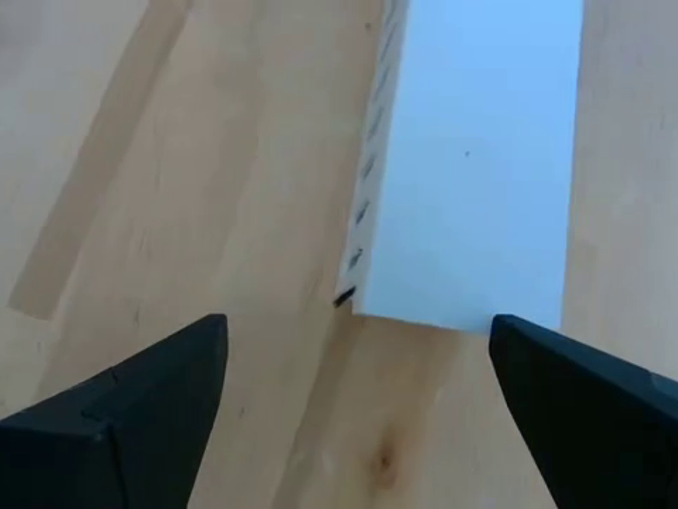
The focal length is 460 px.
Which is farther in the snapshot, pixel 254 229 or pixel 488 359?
pixel 254 229

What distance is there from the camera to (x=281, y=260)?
15.7cm

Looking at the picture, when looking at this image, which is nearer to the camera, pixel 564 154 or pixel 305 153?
pixel 564 154

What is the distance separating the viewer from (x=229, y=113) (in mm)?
162

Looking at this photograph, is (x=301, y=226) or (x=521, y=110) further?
(x=301, y=226)

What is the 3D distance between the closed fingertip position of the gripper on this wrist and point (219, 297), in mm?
59

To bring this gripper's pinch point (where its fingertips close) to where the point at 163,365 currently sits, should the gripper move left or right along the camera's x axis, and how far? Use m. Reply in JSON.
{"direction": "left", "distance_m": 0.031}

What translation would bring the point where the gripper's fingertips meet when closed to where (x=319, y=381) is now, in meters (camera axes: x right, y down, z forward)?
(-0.009, 0.022, 0.042)

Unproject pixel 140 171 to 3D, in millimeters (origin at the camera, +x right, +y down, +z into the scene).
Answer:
(-69, -28, 153)

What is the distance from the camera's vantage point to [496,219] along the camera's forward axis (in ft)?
0.401

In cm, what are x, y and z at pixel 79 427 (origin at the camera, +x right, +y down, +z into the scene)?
(-3.1, 2.1, 5.3)

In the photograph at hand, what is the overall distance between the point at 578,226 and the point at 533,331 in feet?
0.340

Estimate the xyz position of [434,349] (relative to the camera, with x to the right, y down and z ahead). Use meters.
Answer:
(0.033, 0.033, 0.161)

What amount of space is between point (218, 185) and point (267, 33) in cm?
6.2

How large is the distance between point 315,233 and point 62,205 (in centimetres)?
8.6

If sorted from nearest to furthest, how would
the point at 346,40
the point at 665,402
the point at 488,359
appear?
the point at 665,402 → the point at 488,359 → the point at 346,40

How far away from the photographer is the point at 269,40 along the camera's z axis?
16.9 centimetres

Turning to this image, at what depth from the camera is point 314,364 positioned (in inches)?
6.00

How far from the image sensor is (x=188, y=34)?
0.539 ft

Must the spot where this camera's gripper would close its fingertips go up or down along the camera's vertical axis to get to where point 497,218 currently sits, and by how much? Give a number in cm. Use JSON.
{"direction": "up", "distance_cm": 2.9}

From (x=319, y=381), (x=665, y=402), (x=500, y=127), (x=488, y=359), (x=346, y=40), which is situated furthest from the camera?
(x=346, y=40)

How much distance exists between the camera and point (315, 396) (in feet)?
0.495

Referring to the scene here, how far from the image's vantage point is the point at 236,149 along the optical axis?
160mm

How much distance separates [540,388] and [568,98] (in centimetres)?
8.9

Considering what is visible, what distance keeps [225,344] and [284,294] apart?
0.052 meters

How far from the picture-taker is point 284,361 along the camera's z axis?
0.151 meters

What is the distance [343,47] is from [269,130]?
45 millimetres
